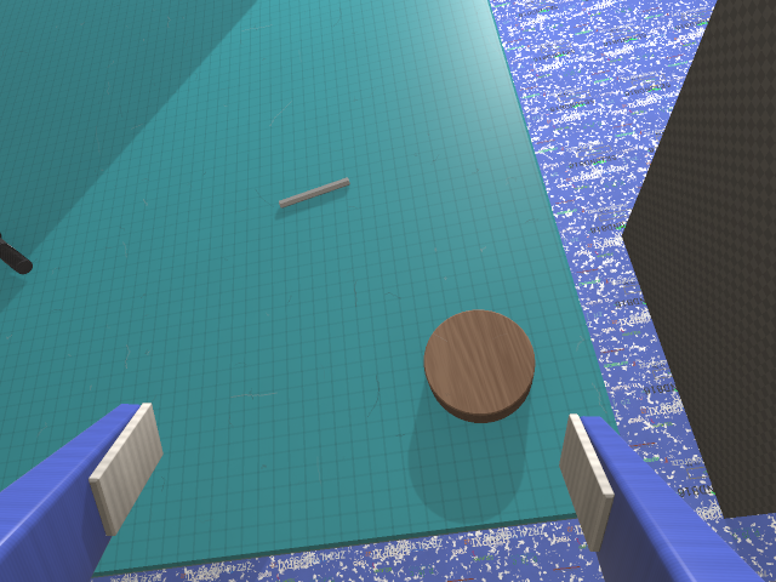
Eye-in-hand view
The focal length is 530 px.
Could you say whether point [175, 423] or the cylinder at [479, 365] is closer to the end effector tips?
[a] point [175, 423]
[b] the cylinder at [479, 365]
b
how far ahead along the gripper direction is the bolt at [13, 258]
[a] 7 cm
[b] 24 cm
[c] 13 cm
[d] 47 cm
b
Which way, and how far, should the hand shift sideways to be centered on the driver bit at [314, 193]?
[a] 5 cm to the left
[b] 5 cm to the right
a
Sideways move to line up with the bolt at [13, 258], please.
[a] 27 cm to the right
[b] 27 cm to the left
b
